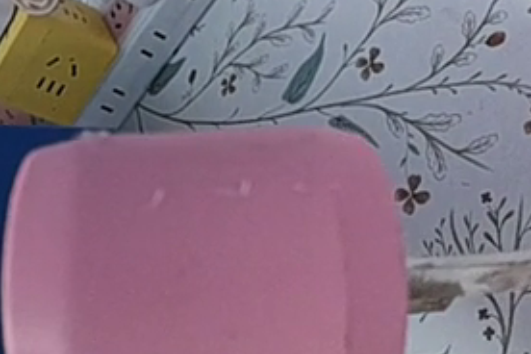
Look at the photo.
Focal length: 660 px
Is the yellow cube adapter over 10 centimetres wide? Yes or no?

no

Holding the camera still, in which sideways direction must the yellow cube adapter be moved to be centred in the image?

right

